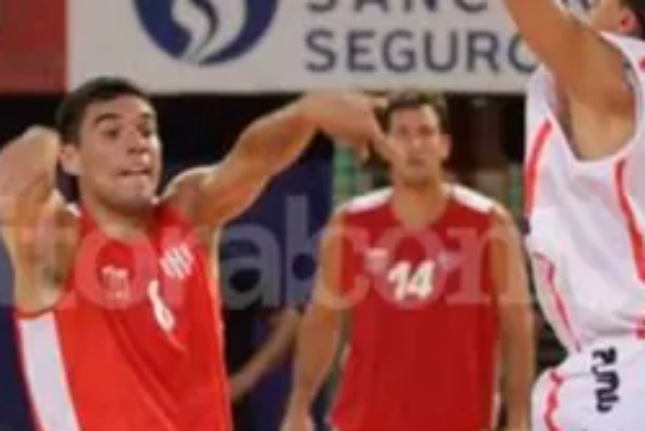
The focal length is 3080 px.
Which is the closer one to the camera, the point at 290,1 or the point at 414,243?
the point at 414,243

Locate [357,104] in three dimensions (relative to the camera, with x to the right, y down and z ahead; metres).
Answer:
(0.08, -0.25, 6.85)

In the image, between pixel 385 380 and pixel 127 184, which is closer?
pixel 127 184

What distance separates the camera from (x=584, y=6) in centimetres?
1248

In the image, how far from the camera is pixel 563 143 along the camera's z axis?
22.1 feet

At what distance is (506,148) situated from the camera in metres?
14.5

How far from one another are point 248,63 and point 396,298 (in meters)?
2.22

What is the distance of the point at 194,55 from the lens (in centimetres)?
1267

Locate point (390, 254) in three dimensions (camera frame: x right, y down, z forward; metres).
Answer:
(0.23, 0.13, 10.62)

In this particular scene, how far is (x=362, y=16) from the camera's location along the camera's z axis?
12.5 meters

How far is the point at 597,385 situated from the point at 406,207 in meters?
3.94

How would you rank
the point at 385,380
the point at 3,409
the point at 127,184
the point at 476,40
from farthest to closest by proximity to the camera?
the point at 3,409
the point at 476,40
the point at 385,380
the point at 127,184

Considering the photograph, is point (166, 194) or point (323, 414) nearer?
point (166, 194)

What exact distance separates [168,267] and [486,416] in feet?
11.7

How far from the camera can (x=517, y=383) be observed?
10556 mm

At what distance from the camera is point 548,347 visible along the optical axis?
1422cm

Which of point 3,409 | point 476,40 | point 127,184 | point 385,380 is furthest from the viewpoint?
point 3,409

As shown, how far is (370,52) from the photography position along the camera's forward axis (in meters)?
12.5

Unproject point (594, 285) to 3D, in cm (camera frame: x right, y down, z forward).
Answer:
(59, 15, 673)

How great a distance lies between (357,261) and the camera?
1064 cm

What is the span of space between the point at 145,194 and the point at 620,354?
3.70 feet

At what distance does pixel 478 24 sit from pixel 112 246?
5.64m

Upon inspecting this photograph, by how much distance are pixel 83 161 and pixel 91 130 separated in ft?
0.28
